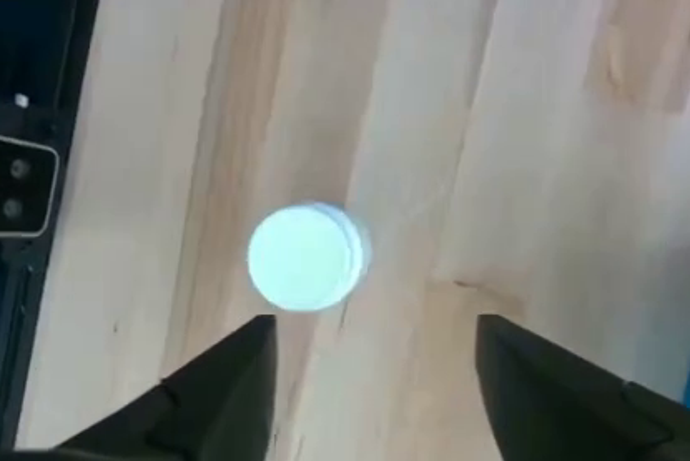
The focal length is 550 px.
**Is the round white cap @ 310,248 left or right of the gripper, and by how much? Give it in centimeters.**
Around 2.0 cm to the left.

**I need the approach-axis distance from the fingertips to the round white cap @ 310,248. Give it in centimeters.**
Looks like 7.9 cm.

